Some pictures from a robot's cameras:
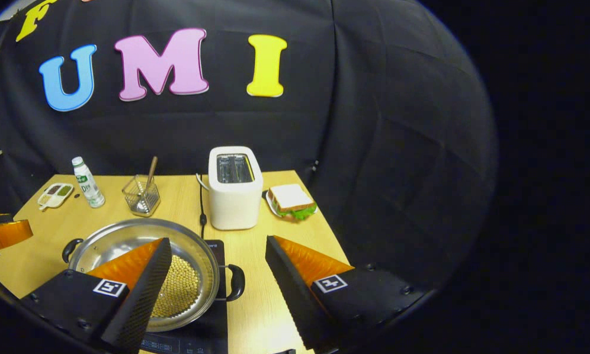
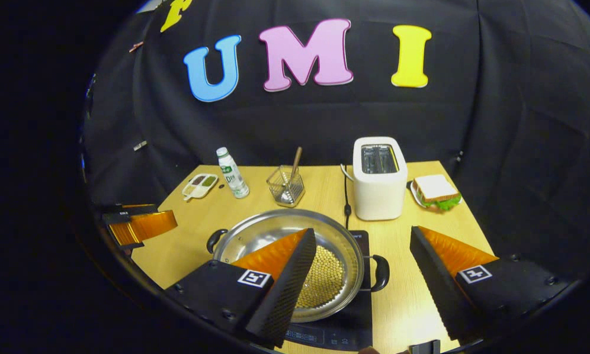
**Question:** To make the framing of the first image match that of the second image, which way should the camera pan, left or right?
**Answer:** left

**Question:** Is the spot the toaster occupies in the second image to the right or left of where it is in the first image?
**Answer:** right

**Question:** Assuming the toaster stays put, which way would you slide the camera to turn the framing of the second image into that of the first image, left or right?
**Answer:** right

